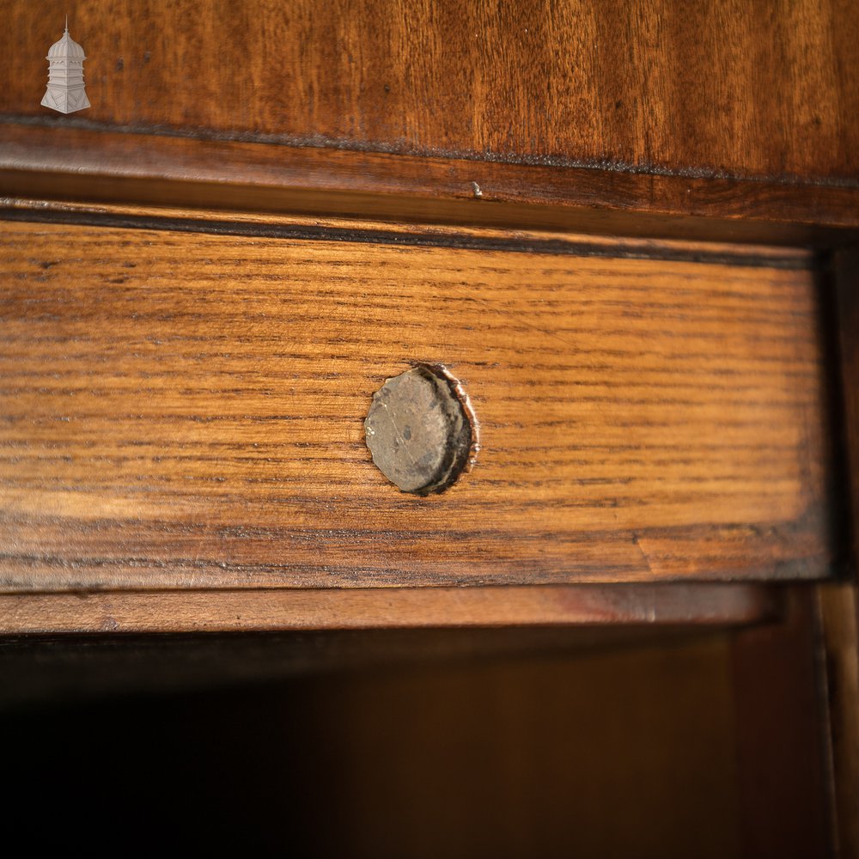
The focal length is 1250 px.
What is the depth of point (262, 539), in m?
0.183
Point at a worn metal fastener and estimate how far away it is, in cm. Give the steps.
Position in the image: (419, 431)
Endpoints: (412, 368), (424, 493)
Size in pixels = √((424 − 412)² + (493 − 368)²) = 126 px
Real size ≈ 1.9 cm
Distance = focal length × real size ÷ size in pixels = 1250 × 1.9 ÷ 126 = 18.8 cm
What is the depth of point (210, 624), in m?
0.186
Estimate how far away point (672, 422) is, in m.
0.202
